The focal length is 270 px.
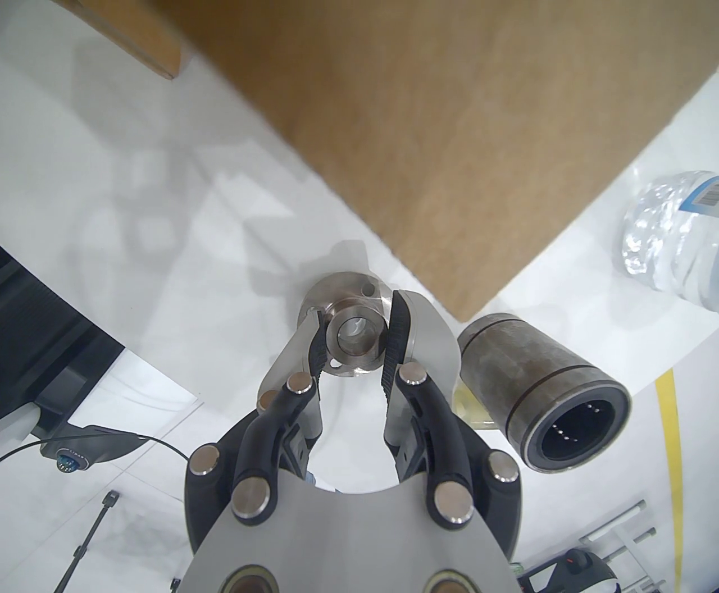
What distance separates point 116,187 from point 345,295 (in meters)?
0.12

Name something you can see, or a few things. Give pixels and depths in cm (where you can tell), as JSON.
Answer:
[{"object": "flanged steel bushing", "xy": [347, 297], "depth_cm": 11.8}, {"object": "desk", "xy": [168, 224], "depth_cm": 12.6}, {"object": "steel linear bearing", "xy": [538, 387], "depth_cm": 10.9}, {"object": "plastic water bottle", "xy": [668, 236]}]

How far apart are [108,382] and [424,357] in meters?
0.54

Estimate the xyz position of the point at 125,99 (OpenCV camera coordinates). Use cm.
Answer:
(-9.8, -8.4, 10.6)

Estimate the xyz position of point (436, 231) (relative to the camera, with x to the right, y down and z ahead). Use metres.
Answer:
(0.043, -0.033, 0.143)

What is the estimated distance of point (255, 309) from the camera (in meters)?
0.15

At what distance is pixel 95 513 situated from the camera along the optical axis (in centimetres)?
95.2

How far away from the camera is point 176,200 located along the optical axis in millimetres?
123

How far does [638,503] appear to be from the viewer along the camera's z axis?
4.917ft

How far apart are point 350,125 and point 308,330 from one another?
3.69 inches

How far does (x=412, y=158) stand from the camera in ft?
0.42

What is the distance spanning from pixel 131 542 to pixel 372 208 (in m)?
1.68

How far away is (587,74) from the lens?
122mm

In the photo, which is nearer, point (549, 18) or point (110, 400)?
point (549, 18)

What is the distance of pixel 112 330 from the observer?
140mm

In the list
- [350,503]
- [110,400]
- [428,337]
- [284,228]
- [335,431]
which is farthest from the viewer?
[110,400]

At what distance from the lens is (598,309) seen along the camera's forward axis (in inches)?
6.87

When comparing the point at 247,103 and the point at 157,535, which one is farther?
the point at 157,535
